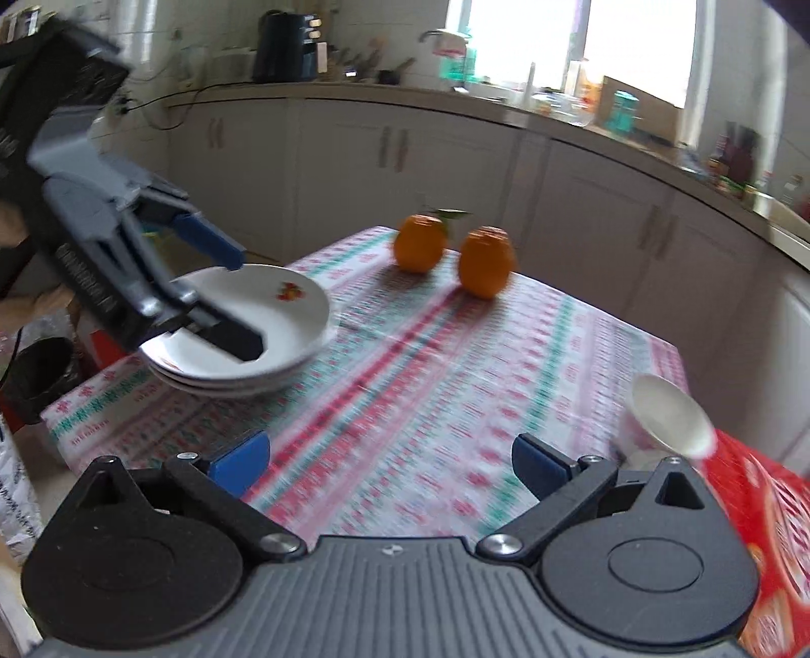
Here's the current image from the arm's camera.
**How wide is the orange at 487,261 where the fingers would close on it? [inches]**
2.8 inches.

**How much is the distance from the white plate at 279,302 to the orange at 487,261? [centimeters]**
25.6 centimeters.

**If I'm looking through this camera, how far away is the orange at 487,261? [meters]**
0.455 meters.

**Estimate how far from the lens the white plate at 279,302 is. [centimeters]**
37.9 centimeters.

